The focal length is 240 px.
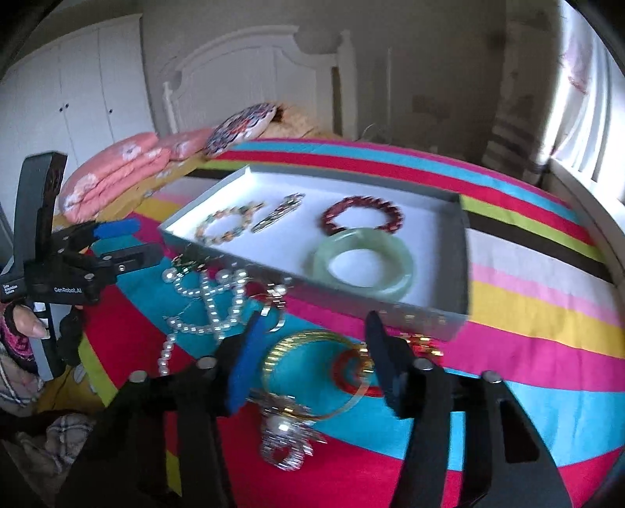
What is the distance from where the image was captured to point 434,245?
21.3 centimetres

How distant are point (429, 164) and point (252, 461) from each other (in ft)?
1.573

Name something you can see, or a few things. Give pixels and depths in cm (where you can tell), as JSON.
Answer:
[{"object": "gold bangle", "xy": [313, 375]}, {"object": "white tray", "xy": [461, 250], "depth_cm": 17.6}, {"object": "striped bedspread", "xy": [527, 281]}]

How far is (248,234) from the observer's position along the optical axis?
0.248 metres

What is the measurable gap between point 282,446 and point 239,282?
125 millimetres

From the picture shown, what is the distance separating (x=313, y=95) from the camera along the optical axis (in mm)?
1008

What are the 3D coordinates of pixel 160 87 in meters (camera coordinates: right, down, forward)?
(-1.324, -1.480, 1.360)

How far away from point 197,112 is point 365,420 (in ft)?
6.290

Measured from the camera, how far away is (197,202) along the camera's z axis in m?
0.269

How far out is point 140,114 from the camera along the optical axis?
1.524 meters

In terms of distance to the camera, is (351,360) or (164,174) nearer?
(351,360)

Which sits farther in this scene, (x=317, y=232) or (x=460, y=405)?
(x=317, y=232)

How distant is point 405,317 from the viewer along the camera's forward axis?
5.59 inches

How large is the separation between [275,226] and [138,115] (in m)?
2.430

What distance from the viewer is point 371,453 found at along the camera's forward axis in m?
0.097

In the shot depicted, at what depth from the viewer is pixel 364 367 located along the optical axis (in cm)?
13.4

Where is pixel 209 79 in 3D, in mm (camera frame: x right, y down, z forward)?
(-688, -1175, 1144)

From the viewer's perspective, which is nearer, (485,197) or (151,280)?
(151,280)
